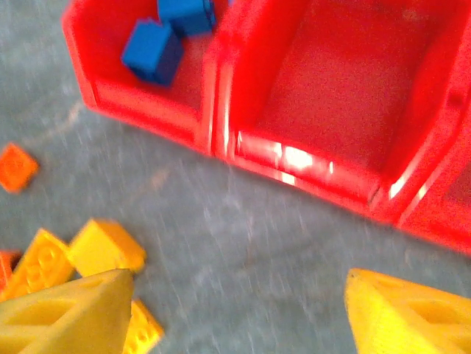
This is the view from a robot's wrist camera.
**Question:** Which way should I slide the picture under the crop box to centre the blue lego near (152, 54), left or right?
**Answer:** right

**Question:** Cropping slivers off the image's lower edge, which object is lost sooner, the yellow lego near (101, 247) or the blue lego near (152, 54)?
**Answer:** the yellow lego

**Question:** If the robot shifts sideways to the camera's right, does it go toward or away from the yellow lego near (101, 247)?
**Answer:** away from

